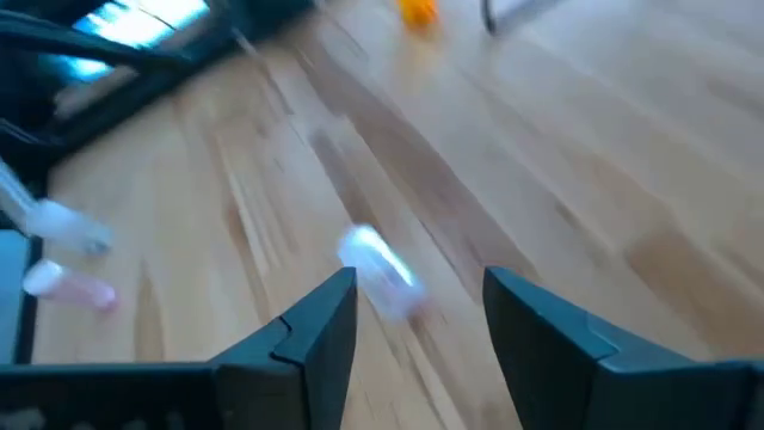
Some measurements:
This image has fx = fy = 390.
**Question:** Sideways distance, fingertips to the white cap at (45,272)?
1. right: 0.283 meters
2. left: 0.283 meters
**Answer:** 2. left: 0.283 meters

**Question:** What's the approach distance from the fingertips to the white cap at (45,272)?
1. 0.056 meters
2. 0.171 meters
3. 0.098 meters
4. 0.301 meters
**Answer:** 2. 0.171 meters

